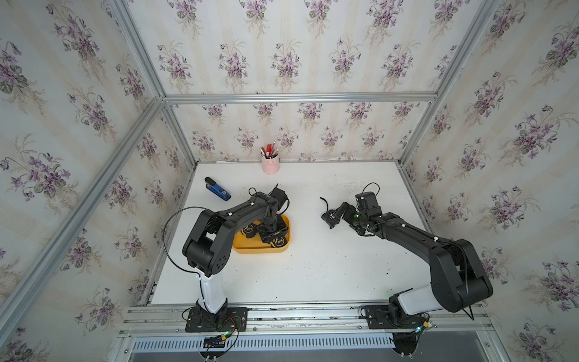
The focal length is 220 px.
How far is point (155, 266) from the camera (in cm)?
91.2
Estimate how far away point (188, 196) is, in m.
1.09
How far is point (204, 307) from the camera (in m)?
0.62
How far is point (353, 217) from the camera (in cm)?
81.2
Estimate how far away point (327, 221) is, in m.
0.97
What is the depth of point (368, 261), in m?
0.88
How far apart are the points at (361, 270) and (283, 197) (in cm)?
42.2
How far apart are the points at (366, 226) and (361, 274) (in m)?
0.26
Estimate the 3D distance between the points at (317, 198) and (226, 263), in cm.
62.2
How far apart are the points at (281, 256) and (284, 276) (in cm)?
7.7
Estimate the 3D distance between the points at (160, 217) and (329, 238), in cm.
74.8
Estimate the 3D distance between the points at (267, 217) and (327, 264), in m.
0.35
